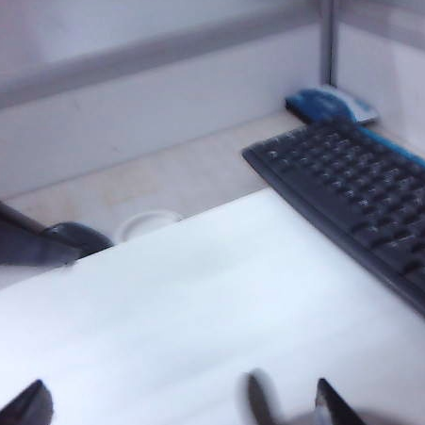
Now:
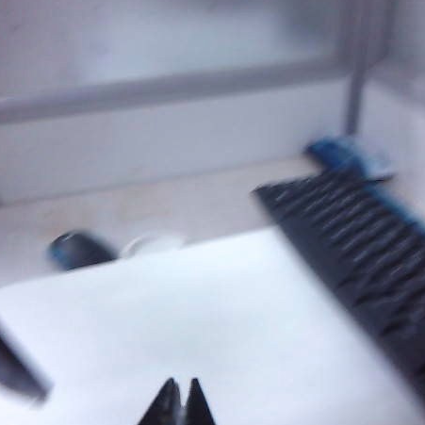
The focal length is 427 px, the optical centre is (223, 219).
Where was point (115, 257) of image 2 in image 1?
[109, 245]
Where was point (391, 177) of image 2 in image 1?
[375, 122]
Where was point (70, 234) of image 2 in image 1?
[58, 224]
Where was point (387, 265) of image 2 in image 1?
[395, 205]
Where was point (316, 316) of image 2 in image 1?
[331, 267]
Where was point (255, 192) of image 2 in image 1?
[247, 151]
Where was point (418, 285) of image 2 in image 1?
out of view
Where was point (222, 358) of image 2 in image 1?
[245, 323]
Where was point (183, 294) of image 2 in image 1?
[191, 266]
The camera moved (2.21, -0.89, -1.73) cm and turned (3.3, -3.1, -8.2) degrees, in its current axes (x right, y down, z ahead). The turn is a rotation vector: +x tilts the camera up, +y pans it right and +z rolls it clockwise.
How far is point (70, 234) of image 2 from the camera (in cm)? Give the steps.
In image 1: (58, 224)
Lens distortion: small
Without the rotation = (58, 224) rotated by (-3.3, 3.1, 8.2) degrees = (83, 227)
Shift in x = 83 - 70 = 13 px
Pixels from centre = 83 - 223 = -140 px
Depth = (focal length * move right - pixels from centre * move ahead) / shift = (427 * 2.21 - (-140) * (-1.73)) / 13 = (943.67 - 242.2) / 13 = 701.47 / 13 = 54.0 cm
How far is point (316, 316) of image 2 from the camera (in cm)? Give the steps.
In image 1: (331, 267)
Lens distortion: small
Without the rotation = (331, 267) rotated by (-3.3, 3.1, 8.2) degrees = (347, 310)
Shift in x = 347 - 316 = 31 px
Pixels from centre = 347 - 223 = 124 px
Depth = (focal length * move right - pixels from centre * move ahead) / shift = (427 * 2.21 - 124 * (-1.73)) / 31 = (943.67 - (-214.52)) / 31 = 1158.19 / 31 = 37.4 cm
